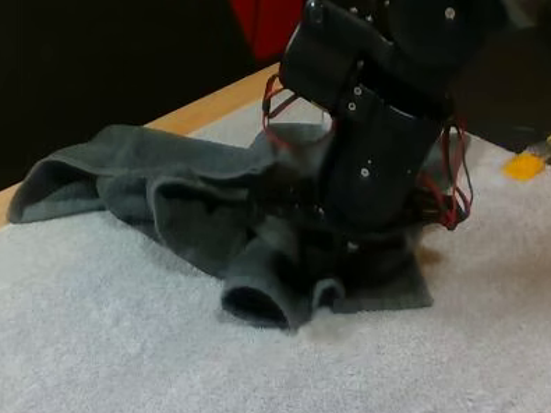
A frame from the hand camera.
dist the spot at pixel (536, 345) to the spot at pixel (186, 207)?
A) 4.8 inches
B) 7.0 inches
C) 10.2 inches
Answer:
C
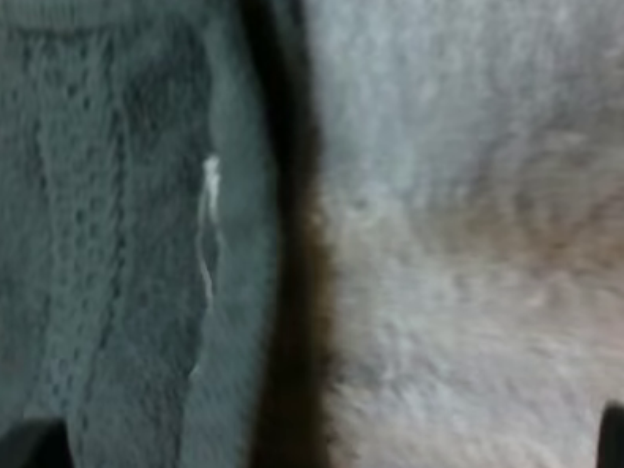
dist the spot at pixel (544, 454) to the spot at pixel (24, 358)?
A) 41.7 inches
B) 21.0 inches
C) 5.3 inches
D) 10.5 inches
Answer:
C
